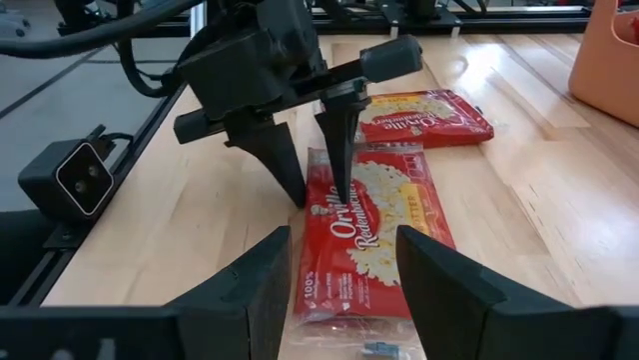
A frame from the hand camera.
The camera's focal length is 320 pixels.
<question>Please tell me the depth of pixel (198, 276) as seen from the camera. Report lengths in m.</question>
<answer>0.211 m</answer>
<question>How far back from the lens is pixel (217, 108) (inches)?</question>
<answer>6.6 in</answer>
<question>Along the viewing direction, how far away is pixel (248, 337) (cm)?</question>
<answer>5.9 cm</answer>
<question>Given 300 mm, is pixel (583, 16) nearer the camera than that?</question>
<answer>no</answer>
